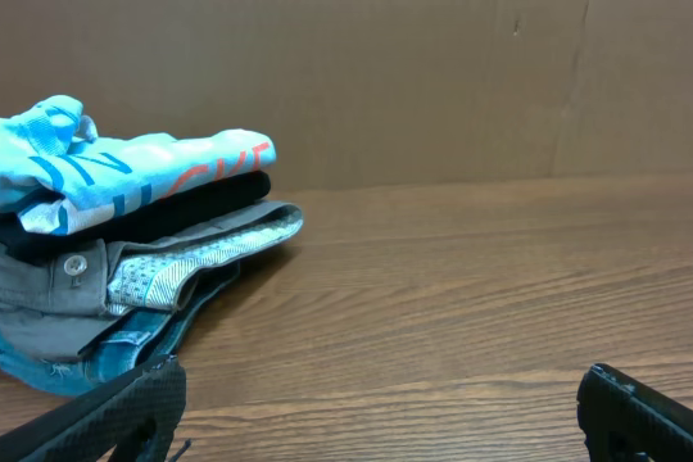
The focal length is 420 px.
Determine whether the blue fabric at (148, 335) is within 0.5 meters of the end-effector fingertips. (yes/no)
Yes
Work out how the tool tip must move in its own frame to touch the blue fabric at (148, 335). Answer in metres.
0.165 left, then 0.120 down, then 0.157 forward
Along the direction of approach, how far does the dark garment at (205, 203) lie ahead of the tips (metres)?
0.267
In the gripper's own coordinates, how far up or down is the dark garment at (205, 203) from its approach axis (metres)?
0.066 down
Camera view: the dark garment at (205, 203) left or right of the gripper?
left
